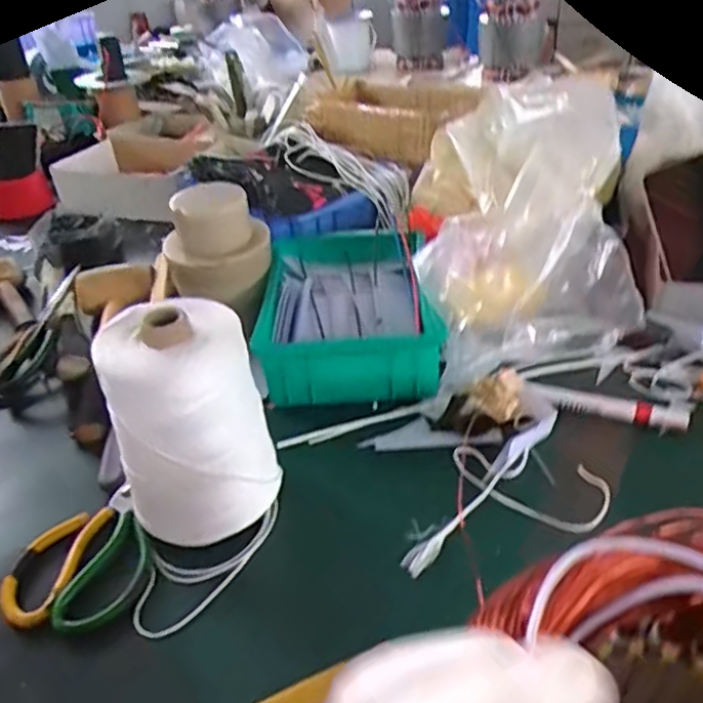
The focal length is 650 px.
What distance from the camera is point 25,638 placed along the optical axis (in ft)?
1.431

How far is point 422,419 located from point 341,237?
1.042 ft

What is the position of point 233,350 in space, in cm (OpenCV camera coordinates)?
(-8.1, 0.0, 44.6)

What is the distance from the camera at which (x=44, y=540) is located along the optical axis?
50.3cm

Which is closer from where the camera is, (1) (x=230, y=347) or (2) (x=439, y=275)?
(1) (x=230, y=347)

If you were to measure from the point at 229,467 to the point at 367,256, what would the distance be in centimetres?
37.0

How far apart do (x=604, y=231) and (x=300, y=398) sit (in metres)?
0.338

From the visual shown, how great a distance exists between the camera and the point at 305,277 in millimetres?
719

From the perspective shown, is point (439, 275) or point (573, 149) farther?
point (573, 149)

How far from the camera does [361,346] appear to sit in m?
0.609

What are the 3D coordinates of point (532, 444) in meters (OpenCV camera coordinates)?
(0.154, 0.079, 0.554)

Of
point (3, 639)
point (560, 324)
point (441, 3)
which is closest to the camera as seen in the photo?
point (3, 639)

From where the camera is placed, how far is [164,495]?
465mm

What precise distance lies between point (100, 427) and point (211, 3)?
196.5 centimetres

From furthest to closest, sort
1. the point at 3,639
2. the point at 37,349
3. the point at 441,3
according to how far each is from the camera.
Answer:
the point at 441,3
the point at 37,349
the point at 3,639

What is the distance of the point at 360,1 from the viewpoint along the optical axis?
8.061 feet

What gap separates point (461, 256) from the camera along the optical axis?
0.636m

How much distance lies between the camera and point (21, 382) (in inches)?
26.24

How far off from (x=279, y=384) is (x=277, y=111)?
0.716 metres

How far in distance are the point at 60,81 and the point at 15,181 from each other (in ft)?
2.406

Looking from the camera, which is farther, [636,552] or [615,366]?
[615,366]

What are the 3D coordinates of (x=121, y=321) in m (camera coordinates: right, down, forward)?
(-0.167, -0.022, 0.471)

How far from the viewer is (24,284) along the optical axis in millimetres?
886
